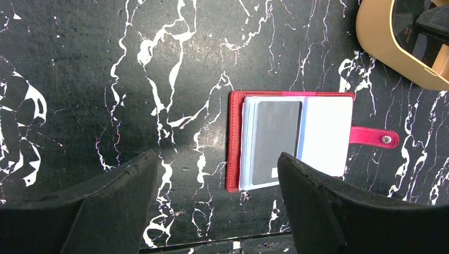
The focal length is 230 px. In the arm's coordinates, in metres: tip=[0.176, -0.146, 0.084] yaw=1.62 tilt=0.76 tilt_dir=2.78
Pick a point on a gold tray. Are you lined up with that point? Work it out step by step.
Gold tray: pixel (381, 47)
Spot straight below the gripper: (190, 134)
Offset right in the image ≈ 0.190 m
Offset up in the image ≈ 0.085 m
Image right, in the arm's axes = (cos(yaw), sin(yaw)) = (cos(1.62), sin(1.62)) = (-0.049, 0.999)
Image up, in the arm's axes = (-sin(yaw), cos(yaw)) = (-0.999, -0.049)
Move = offset right × image right + offset up × image up = 0.190 × (-0.049, 0.999) + 0.085 × (-0.999, -0.049) = (-0.094, 0.186) m
Goal = tip + move = (0.176, -0.146) + (-0.094, 0.186) = (0.082, 0.040) m
Distance to move = √((-0.094)² + 0.186²) = 0.208 m
Lined up (within 0.02 m)? 0.208 ≥ 0.02, so no
